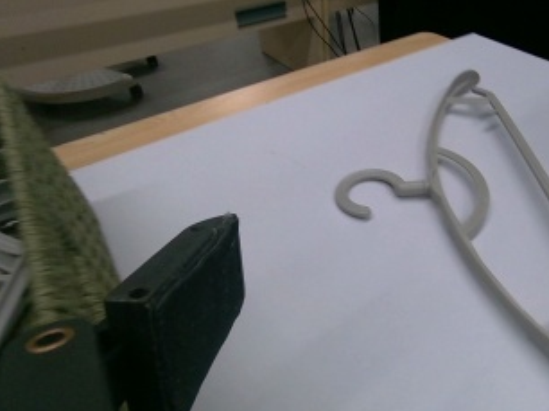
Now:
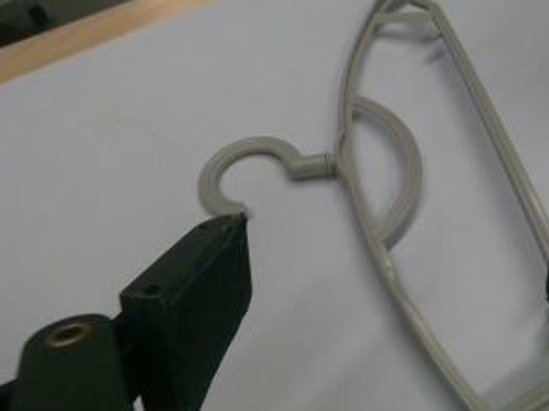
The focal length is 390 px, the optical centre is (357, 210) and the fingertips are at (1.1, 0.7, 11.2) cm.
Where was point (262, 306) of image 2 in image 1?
[378, 278]
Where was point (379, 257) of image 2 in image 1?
[465, 243]
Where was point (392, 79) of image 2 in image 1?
[461, 140]
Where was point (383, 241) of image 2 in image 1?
[466, 234]
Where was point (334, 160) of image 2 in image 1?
[429, 185]
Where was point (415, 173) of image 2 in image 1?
[485, 197]
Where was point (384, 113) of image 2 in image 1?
[460, 159]
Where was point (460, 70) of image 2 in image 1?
[511, 135]
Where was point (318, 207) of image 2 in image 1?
[417, 215]
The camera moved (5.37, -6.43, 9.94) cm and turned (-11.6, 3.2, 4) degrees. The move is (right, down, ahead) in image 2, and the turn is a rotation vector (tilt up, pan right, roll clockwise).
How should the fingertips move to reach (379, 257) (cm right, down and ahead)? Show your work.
Match in image 1: (465, 243)
Lens distortion: small
With the camera's turn undone = (465, 243) rotated by (11.6, -3.2, -4) degrees = (442, 157)
Disparity in y = 157 - 257 = -100 px
Pixels from centre = 157 - 210 = -53 px
Depth = (focal length · move down - pixels from centre · move ahead) / disparity = (390 · (-6.43) - (-53) · 9.94) / (-100) = (-2507.7 - (-526.82)) / (-100) = -1980.88 / (-100) = 19.8 cm
Right of the camera = (x - centre x) · depth / focal length = (379 - 357) · 19.8 / 390 = 1.1 cm
Down from the camera = (y - centre y) · depth / focal length = (257 - 210) · 19.8 / 390 = 2.4 cm
From the fingertips = (right, down, depth) - fingertips = (1.1, 2.4, 19.8) - (1.1, 0.7, 11.2) = (0.0, 1.7, 8.6) cm
Between the fingers? no
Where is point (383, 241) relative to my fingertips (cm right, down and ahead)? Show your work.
Match in image 1: (466, 234)
Lens distortion: small
With the camera's turn undone = (466, 234) rotated by (11.6, -3.2, -4) degrees = (442, 148)
Disparity in y = 148 - 241 = -93 px
Pixels from centre = 148 - 210 = -62 px
Depth = (focal length · move down - pixels from centre · move ahead) / disparity = (390 · (-6.43) - (-62) · 9.94) / (-93) = (-2507.7 - (-616.28)) / (-93) = -1891.42 / (-93) = 20.3 cm
Right of the camera = (x - centre x) · depth / focal length = (383 - 357) · 20.3 / 390 = 1.4 cm
Down from the camera = (y - centre y) · depth / focal length = (241 - 210) · 20.3 / 390 = 1.6 cm
From the fingertips = (right, down, depth) - fingertips = (1.4, 1.6, 20.3) - (1.1, 0.7, 11.2) = (0.3, 0.9, 9.1) cm
Between the fingers? no
